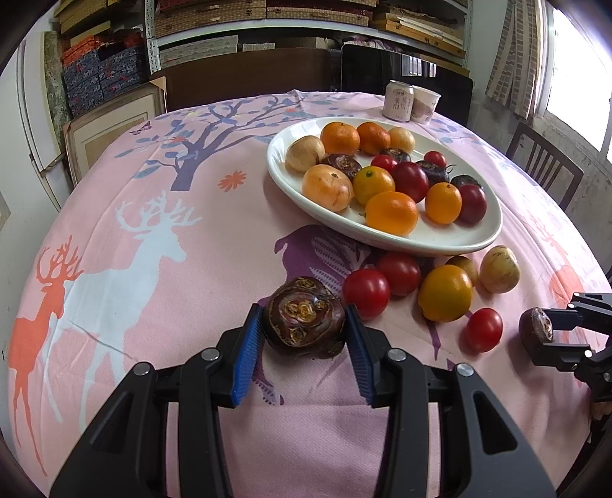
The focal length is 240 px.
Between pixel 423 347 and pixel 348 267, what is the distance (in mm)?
78

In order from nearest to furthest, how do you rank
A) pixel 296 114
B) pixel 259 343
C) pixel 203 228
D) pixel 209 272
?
pixel 259 343, pixel 209 272, pixel 203 228, pixel 296 114

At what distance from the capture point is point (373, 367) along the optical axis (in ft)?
0.240

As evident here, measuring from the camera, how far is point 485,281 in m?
0.146

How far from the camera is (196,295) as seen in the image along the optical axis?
0.481 ft

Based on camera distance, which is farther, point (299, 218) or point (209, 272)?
point (299, 218)

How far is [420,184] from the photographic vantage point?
18.6cm

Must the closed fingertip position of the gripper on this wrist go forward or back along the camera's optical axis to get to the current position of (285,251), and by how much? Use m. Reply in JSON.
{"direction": "forward", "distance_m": 0.045}

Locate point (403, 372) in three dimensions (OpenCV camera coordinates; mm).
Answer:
(34, 40, 67)

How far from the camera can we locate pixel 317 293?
0.117 meters

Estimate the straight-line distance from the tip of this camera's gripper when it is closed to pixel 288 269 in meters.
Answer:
0.043

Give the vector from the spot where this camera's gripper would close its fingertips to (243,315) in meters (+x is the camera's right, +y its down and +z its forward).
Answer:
(-0.037, 0.005, 0.010)

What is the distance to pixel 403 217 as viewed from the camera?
15.2cm

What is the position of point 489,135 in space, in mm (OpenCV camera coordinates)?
(1278, -802, 1081)

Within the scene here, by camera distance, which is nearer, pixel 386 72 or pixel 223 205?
pixel 223 205

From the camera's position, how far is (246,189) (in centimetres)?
22.6

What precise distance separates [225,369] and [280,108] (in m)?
0.491

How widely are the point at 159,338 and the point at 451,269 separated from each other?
18.9 centimetres

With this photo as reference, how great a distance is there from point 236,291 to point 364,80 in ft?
9.631

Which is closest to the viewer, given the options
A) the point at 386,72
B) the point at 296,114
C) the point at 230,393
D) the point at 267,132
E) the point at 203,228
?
the point at 230,393

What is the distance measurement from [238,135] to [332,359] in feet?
1.083

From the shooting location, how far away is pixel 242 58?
804 millimetres

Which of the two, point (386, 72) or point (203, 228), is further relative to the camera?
point (386, 72)

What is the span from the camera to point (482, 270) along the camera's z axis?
0.150m

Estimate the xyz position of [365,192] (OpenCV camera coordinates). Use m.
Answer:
(0.050, -0.048, 0.179)

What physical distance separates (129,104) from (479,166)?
1334mm

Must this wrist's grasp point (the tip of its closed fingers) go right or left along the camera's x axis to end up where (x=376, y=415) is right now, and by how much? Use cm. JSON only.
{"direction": "right", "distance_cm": 4.0}
